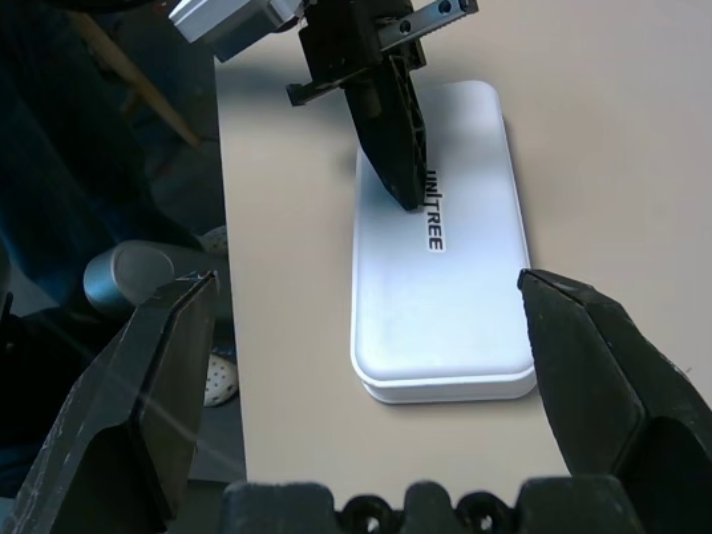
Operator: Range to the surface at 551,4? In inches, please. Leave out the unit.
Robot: 15.3
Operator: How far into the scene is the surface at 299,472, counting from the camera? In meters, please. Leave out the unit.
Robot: 0.241
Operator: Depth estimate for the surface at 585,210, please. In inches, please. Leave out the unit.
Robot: 11.3
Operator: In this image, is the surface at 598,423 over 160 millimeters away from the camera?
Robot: no
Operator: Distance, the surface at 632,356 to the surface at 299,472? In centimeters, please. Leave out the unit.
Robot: 18.7
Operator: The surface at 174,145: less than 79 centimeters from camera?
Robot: no
